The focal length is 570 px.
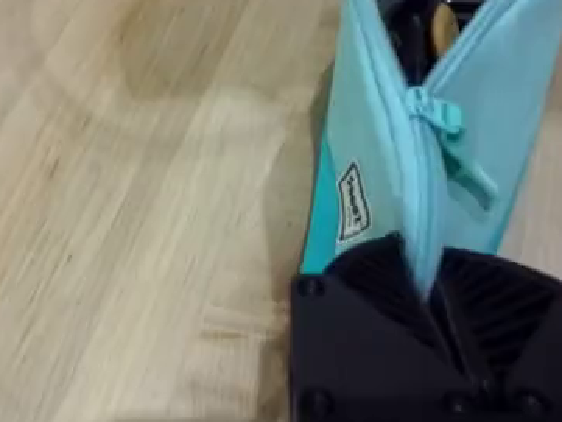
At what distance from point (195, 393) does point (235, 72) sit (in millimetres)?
175

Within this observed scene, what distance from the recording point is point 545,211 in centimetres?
29.6

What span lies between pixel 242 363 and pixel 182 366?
0.087 ft

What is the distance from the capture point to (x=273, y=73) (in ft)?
1.061

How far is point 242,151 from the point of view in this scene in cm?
30.2

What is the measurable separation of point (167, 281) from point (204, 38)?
14.8cm

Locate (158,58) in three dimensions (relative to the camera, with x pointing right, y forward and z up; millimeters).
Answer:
(-70, 324, 87)

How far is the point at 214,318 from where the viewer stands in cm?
26.4

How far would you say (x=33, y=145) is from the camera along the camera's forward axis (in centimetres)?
29.7

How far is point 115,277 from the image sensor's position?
0.270 meters

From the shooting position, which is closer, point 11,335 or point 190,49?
point 11,335

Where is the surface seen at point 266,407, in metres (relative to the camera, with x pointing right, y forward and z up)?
(-0.006, 0.249, -0.087)

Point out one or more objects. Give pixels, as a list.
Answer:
- bag (472, 105)

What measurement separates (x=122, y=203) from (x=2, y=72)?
0.355 ft

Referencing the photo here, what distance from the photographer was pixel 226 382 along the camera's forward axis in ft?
0.828

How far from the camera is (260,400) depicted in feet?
0.820

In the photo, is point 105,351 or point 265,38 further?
point 265,38
